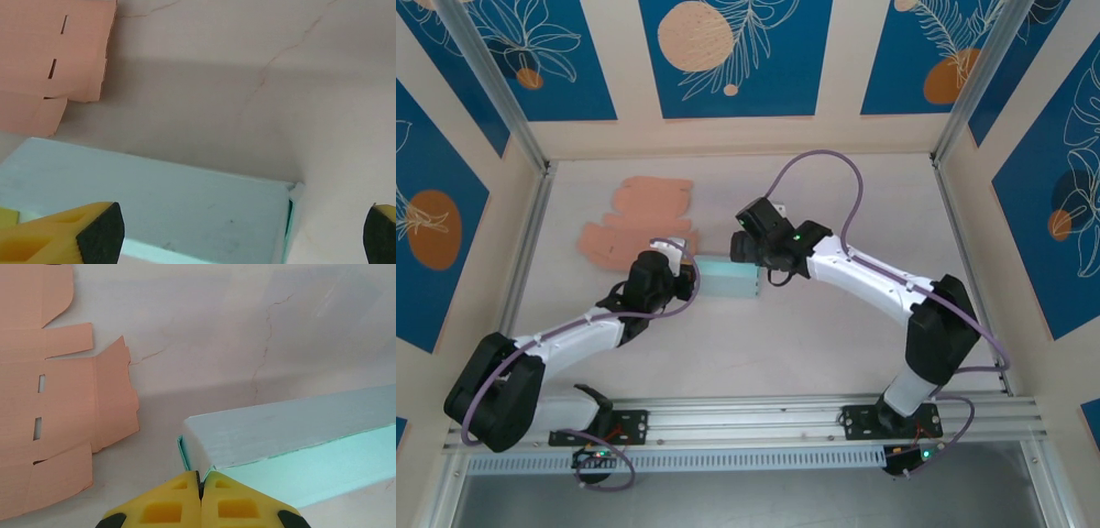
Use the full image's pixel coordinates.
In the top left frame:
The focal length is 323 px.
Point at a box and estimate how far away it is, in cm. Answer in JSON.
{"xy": [159, 206], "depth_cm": 14.2}
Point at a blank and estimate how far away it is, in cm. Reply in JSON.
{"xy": [40, 7], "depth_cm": 32.3}
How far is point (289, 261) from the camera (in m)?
0.233
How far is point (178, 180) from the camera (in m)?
0.153
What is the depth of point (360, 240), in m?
0.224
